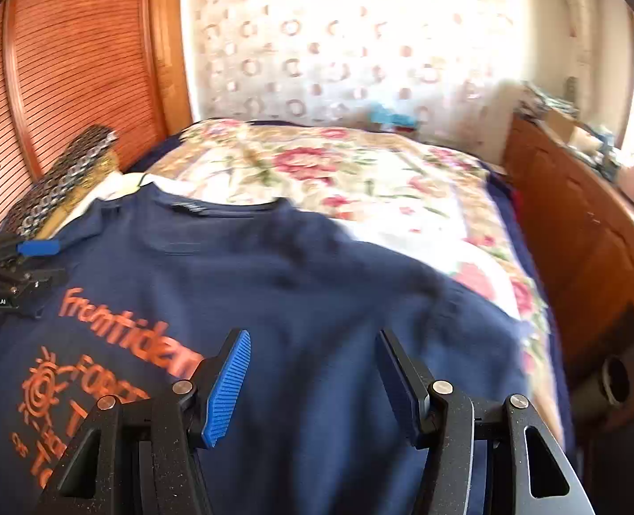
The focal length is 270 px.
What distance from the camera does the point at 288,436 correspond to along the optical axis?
0.403ft

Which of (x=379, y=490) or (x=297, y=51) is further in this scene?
(x=297, y=51)

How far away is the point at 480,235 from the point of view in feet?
2.216

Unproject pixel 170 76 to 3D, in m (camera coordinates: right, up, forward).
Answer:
(-1.063, 1.342, 1.478)

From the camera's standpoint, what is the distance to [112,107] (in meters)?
0.740

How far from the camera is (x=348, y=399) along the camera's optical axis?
141 millimetres

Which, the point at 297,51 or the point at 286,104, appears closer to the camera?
the point at 297,51

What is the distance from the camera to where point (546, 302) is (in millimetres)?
493

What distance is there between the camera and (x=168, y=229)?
259 millimetres

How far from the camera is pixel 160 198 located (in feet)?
0.994

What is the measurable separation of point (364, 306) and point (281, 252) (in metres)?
0.082

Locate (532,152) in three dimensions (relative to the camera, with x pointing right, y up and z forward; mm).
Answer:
(1266, 629, 1155)

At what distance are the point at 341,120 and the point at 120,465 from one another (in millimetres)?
1993

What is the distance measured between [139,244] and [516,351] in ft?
1.168

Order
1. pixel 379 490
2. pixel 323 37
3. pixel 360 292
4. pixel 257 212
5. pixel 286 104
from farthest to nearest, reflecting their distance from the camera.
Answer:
pixel 286 104 > pixel 323 37 > pixel 257 212 > pixel 360 292 > pixel 379 490

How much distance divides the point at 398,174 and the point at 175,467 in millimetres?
967

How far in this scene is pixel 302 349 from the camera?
0.549ft

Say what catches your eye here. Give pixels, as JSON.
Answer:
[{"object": "wooden panel", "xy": [70, 75]}]
